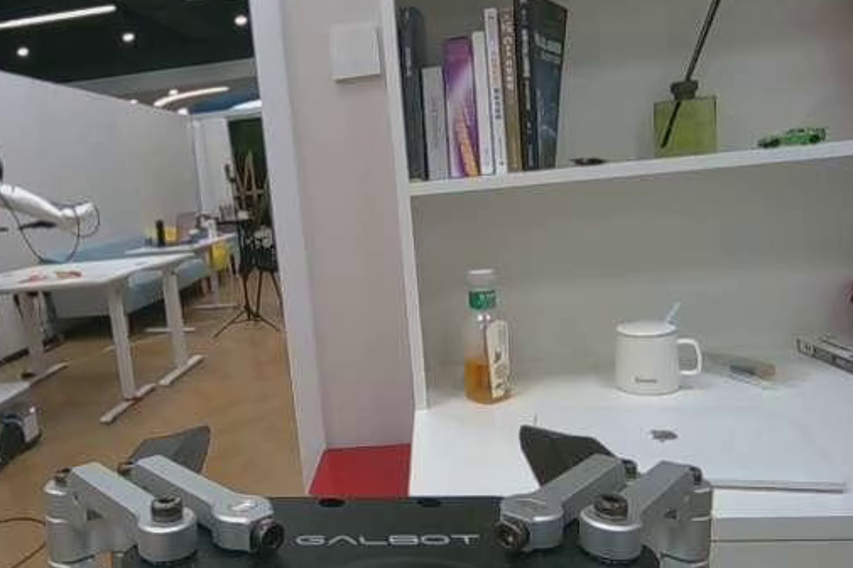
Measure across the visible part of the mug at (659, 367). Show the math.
Physical size ~ 10.2 cm
Edges: (659, 322), (659, 393)
Apparent size = 393 - 322 = 71 px
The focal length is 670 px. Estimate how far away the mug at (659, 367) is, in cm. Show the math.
Distance = focal length * physical size / apparent size = 670 * 10.2 / 71 = 96.3 cm
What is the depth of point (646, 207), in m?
1.116
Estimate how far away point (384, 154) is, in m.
1.171
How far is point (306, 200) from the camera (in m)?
1.208
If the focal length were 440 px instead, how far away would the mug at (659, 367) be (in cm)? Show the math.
Distance = focal length * physical size / apparent size = 440 * 10.2 / 71 = 63.2 cm
